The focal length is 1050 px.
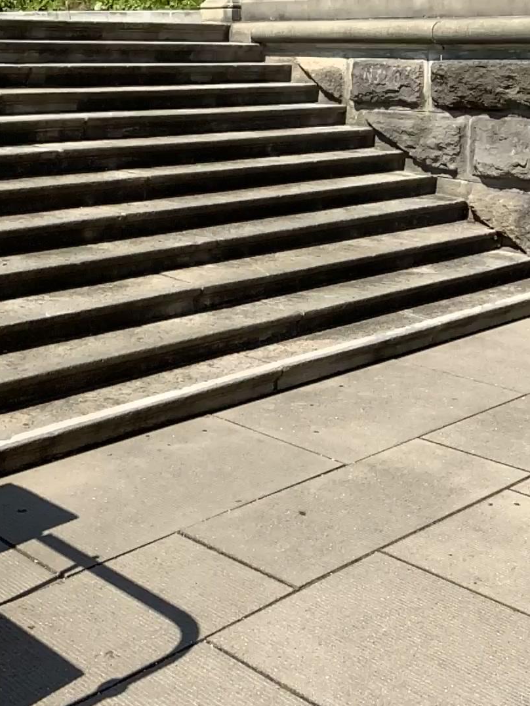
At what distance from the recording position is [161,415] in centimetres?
475

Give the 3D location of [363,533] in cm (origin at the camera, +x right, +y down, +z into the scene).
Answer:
(33, 62, 355)

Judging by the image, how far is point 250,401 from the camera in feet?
16.2

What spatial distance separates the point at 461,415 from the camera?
15.3 ft

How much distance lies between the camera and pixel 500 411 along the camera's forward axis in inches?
186

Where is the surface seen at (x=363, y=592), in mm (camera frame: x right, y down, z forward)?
(297, 729, 3156)

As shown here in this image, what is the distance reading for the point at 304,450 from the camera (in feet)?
14.2

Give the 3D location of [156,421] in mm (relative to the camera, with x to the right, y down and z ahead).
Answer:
(-482, 307, 4725)

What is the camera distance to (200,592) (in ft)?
10.4

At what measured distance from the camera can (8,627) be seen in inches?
119

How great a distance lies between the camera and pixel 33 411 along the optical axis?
457 centimetres

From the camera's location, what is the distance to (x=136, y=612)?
3079mm
